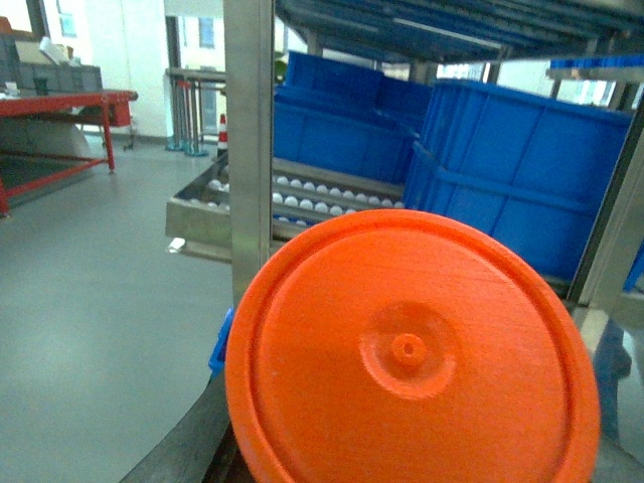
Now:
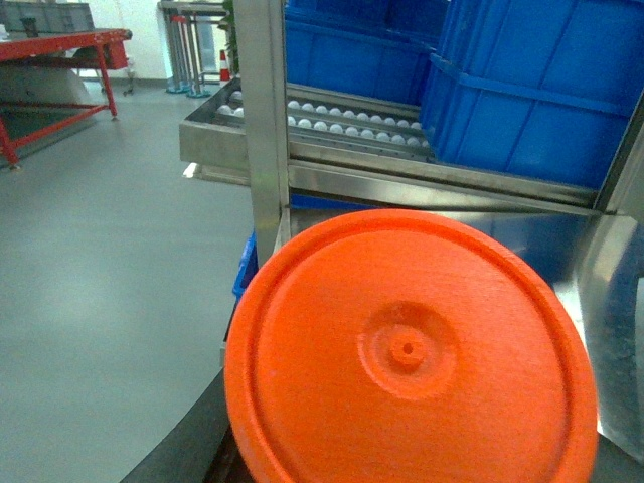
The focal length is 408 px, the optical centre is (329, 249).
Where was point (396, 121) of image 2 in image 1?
[381, 200]
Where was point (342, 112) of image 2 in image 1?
[329, 189]
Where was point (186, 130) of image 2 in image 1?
[173, 208]
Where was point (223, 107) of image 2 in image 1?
[214, 182]
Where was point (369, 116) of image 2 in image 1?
[355, 194]
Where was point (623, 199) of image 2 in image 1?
[595, 290]
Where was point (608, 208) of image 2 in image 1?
[580, 300]
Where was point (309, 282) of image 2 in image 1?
moved
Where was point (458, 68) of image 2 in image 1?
[437, 161]
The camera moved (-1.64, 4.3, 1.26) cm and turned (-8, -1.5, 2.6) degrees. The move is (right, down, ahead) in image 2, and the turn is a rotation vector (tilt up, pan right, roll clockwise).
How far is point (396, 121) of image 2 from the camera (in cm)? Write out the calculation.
In image 1: (381, 200)
Lens distortion: small
With the camera's turn undone = (381, 200) rotated by (8, 1.5, -2.6) degrees = (390, 138)
Disparity in y = 138 - 121 = 17 px
Pixels from centre = 138 - 249 = -111 px
Depth = (focal length * move down - pixels from centre * move ahead) / disparity = (408 * 4.3 - (-111) * 1.26) / 17 = (1754.4 - (-139.86)) / 17 = 1894.26 / 17 = 111.4 cm
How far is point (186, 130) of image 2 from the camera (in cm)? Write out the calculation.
In image 1: (173, 208)
Lens distortion: small
With the camera's turn undone = (173, 208) rotated by (8, 1.5, -2.6) degrees = (179, 157)
Disparity in y = 157 - 130 = 27 px
Pixels from centre = 157 - 249 = -92 px
Depth = (focal length * move down - pixels from centre * move ahead) / disparity = (408 * 4.3 - (-92) * 1.26) / 27 = (1754.4 - (-115.92)) / 27 = 1870.32 / 27 = 69.3 cm
